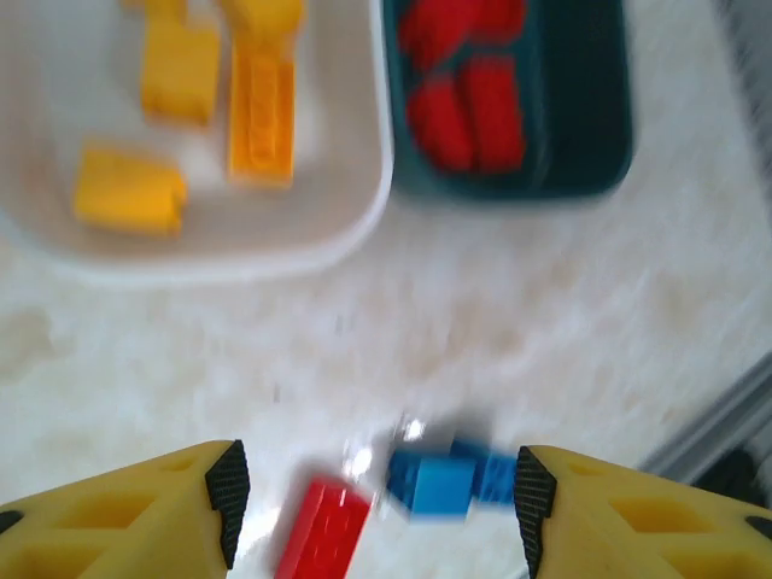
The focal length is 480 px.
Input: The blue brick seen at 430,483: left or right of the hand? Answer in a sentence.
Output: Relative to my fingers, the blue brick seen at 430,483 is on my right.
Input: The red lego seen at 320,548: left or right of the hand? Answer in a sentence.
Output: Relative to my fingers, the red lego seen at 320,548 is on my left.
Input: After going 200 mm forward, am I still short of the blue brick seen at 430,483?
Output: No
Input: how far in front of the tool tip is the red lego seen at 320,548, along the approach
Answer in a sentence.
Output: Projected onto the approach axis, the distance from the fingertips to the red lego seen at 320,548 comes to 0.097 m.
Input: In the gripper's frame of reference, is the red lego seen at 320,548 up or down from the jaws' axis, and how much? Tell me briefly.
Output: The gripper should go 0.161 m down.
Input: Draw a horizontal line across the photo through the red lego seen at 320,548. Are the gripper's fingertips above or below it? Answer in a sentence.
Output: The gripper's fingertips appear above the red lego seen at 320,548 in the photo.
